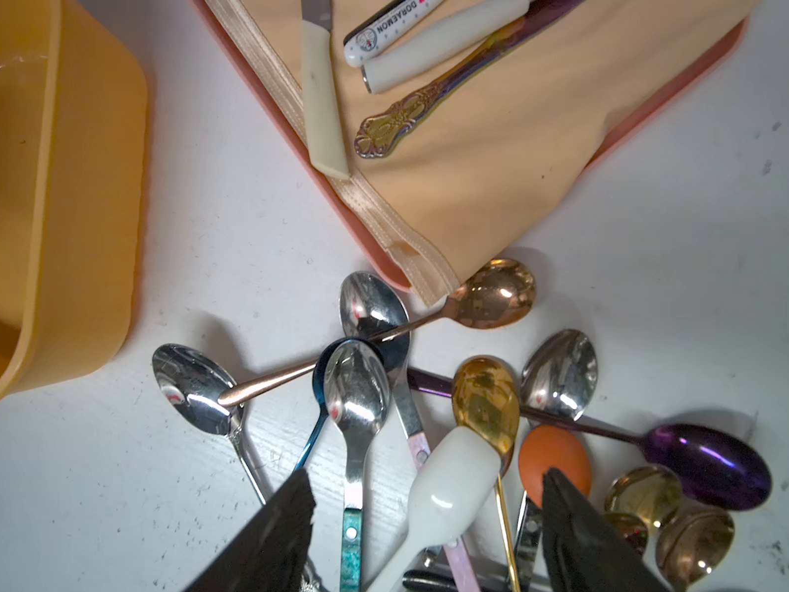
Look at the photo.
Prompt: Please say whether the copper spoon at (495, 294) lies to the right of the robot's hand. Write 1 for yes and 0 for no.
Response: 1

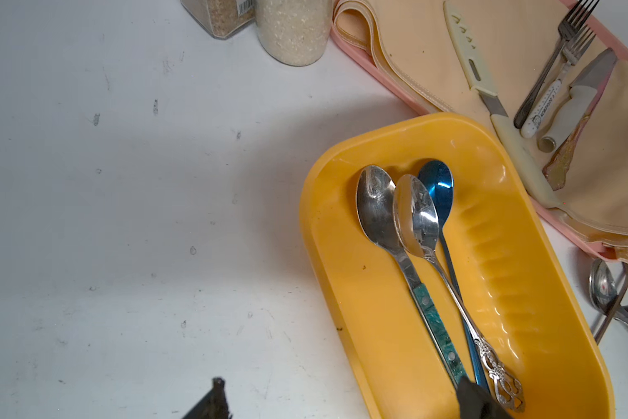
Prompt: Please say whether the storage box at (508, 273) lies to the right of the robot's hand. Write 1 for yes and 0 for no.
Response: 1

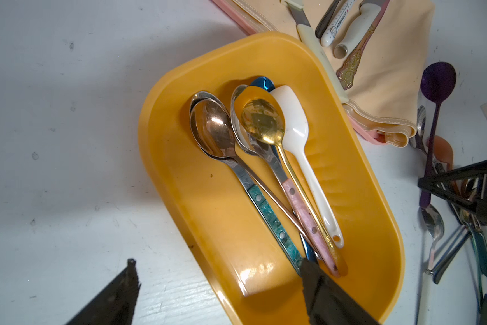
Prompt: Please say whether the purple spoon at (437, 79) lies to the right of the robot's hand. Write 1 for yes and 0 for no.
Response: 1

